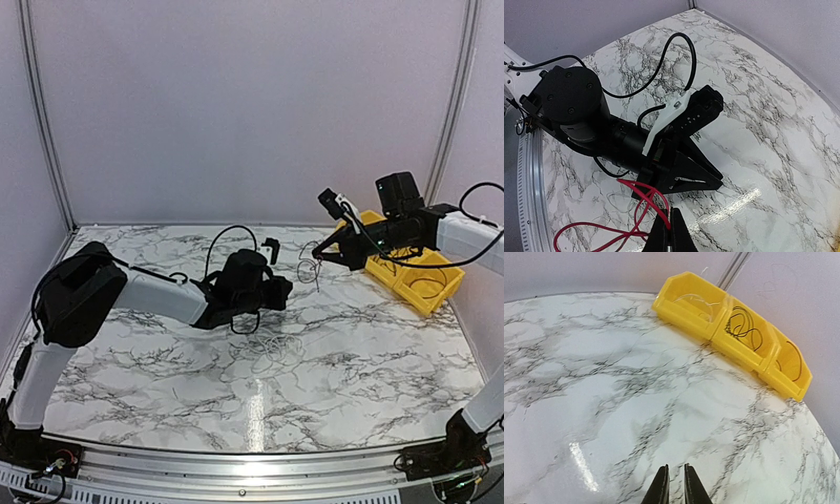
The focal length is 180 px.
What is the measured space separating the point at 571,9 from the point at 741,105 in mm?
680

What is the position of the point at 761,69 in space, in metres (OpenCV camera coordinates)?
(0.241, -0.144, 0.411)

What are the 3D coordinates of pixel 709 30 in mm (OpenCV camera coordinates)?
(143, -323, 552)

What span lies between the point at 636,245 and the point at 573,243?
14.0cm

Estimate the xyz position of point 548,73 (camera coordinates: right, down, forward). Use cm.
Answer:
(-11.5, -5.0, 14.5)

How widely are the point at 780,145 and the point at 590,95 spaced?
32.9 centimetres

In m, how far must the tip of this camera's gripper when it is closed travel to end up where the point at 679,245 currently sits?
0.034

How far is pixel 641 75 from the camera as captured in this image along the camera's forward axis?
487 millimetres

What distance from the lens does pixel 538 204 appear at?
0.341m

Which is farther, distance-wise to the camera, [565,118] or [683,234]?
[565,118]

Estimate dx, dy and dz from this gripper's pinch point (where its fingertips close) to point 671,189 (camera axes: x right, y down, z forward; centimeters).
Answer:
(0.3, 3.0, 12.4)

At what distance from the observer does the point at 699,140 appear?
0.346 metres

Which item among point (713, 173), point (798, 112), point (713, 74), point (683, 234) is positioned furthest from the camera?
point (713, 74)

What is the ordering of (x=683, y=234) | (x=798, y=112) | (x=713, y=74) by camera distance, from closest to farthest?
1. (x=683, y=234)
2. (x=798, y=112)
3. (x=713, y=74)

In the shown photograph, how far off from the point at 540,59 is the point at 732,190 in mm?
831

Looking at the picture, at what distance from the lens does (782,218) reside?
0.759 feet

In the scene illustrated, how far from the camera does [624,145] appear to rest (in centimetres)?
19.9

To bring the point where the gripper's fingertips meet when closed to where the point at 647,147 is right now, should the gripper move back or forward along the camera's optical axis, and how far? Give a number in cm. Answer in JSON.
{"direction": "forward", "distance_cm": 9.3}

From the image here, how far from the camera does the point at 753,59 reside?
17.06 inches

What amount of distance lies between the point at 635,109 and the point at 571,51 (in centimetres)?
49.3

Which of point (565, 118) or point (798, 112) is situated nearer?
point (565, 118)

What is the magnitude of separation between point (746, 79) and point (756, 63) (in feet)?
0.243

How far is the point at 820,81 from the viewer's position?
1.091 feet

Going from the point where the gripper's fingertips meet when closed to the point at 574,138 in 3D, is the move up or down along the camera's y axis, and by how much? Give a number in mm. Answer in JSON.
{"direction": "up", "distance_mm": 38}

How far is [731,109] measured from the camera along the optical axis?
36.6cm

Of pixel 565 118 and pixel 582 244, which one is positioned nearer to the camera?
pixel 565 118

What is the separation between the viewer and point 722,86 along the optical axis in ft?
1.328
